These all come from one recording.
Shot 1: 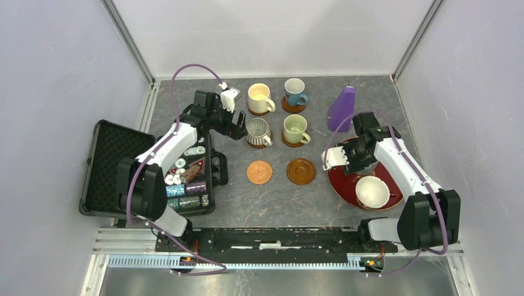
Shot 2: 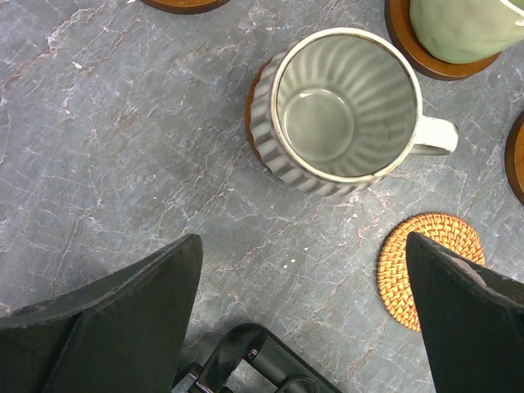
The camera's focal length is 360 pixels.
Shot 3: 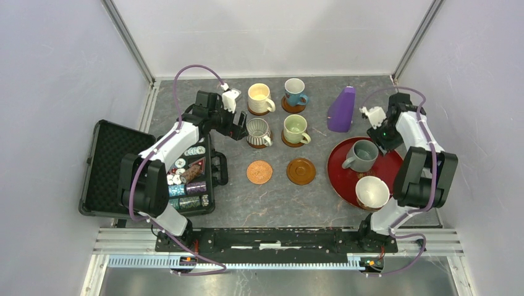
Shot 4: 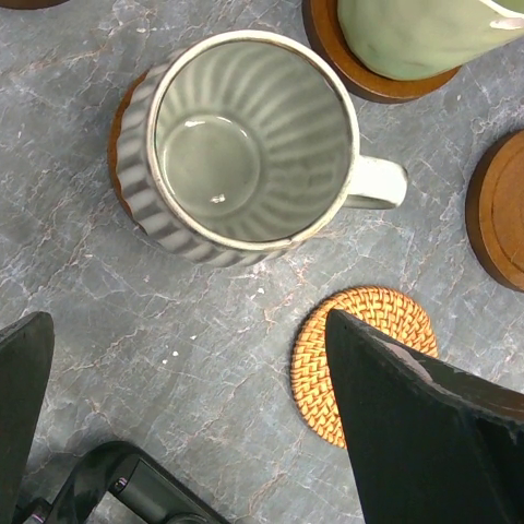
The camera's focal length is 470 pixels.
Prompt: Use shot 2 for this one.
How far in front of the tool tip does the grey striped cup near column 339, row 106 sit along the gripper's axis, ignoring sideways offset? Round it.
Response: 0.14 metres.

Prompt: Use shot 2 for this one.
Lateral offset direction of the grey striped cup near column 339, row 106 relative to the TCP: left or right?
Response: Right.

